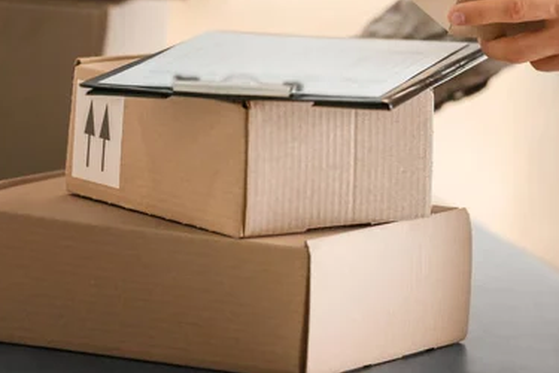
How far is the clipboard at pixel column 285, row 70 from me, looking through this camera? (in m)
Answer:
1.232m.
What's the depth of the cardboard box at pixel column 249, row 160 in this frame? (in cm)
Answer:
117.7cm.
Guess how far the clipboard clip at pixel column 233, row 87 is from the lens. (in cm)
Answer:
117.1cm.
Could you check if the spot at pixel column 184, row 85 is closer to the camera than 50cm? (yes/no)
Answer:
No.
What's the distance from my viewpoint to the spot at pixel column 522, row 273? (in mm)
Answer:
1498mm.
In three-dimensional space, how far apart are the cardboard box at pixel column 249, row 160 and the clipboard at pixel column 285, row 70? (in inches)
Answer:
3.4in.
